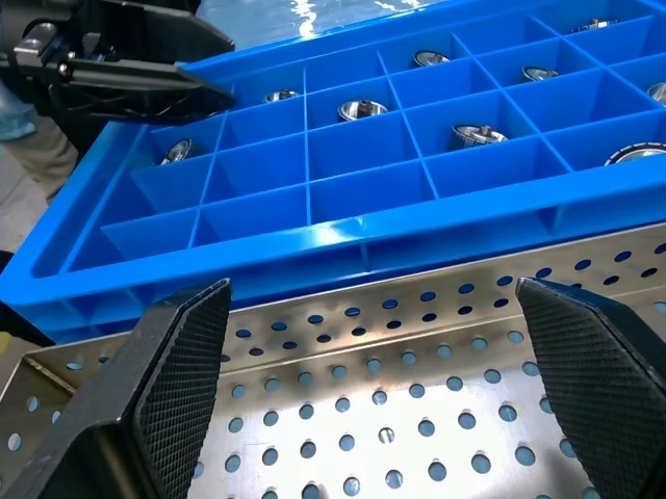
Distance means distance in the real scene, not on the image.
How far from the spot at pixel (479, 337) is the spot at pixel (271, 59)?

Looks like 24.7 centimeters.

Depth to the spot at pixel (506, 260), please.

Approximately 15.2 centimeters.

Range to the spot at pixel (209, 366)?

Roughly 8.7 centimeters.

